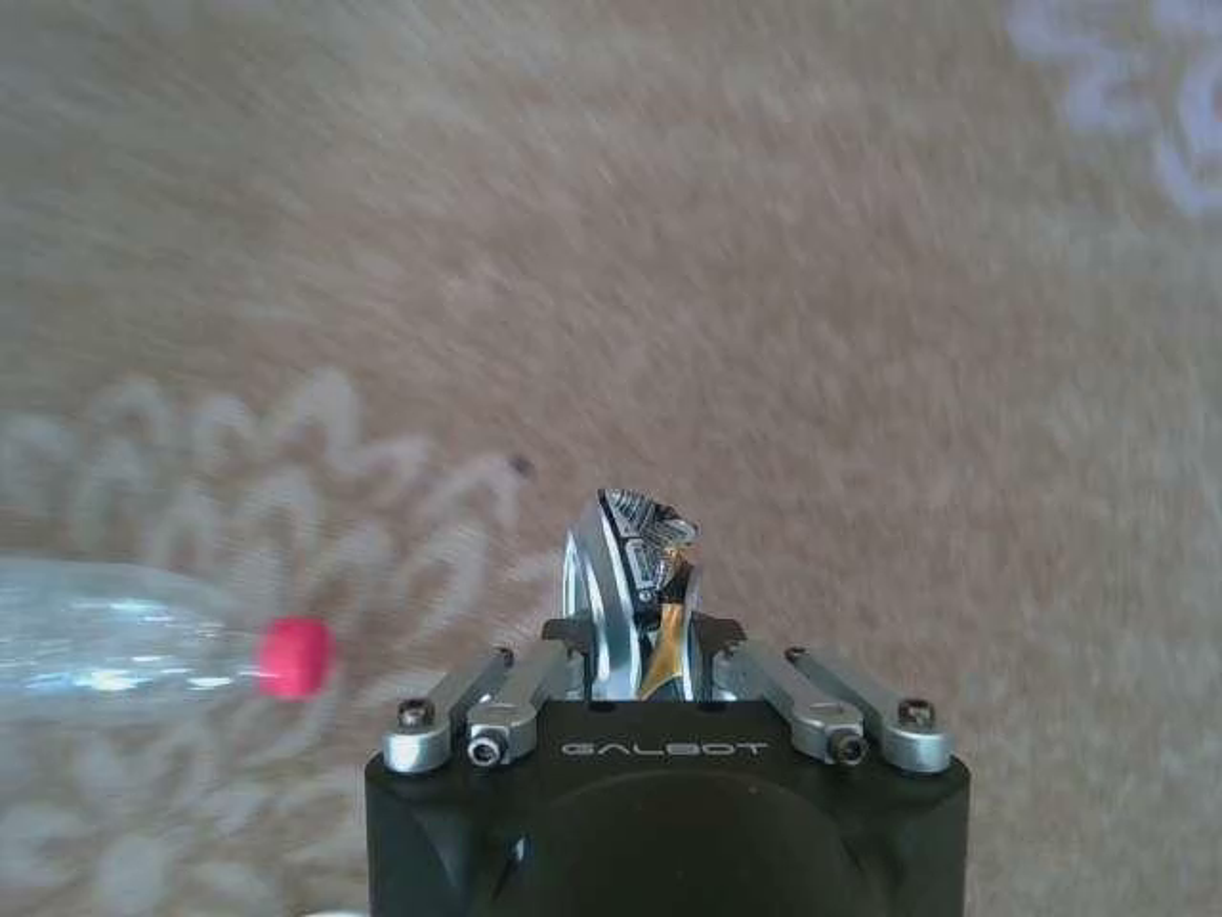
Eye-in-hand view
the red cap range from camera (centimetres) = 28.9
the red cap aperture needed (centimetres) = 2.6
